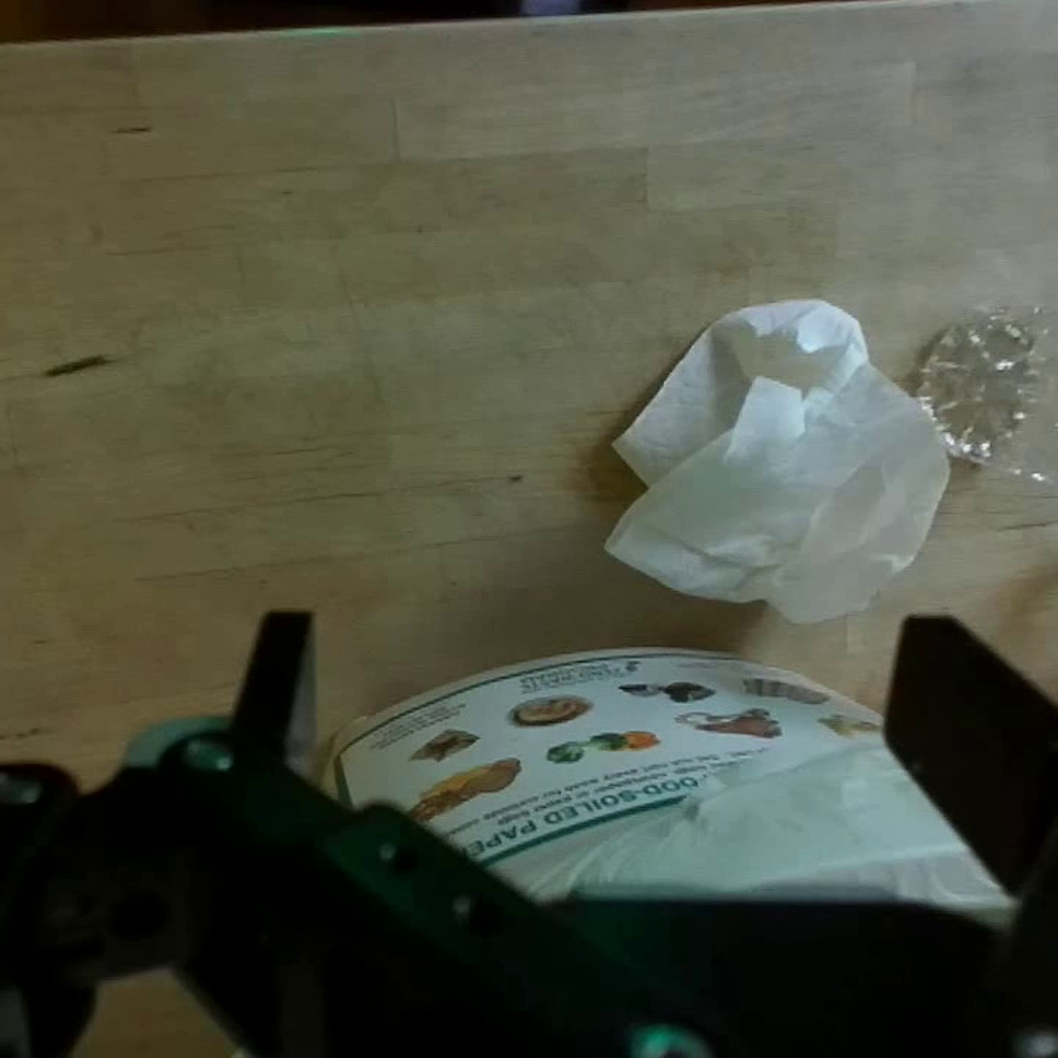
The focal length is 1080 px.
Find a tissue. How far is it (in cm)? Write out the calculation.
Pixel: (782, 450)
Edge pixels: (664, 382), (900, 569)
Span in the image = √((900 - 664)² + (569 - 382)²) = 301 px
Actual span ≈ 11.2 cm
Distance = focal length · actual span / span in the image = 1080 · 11.2 / 301 = 40.2 cm
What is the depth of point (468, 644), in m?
0.42
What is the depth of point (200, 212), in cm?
36.5
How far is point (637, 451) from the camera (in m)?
0.40
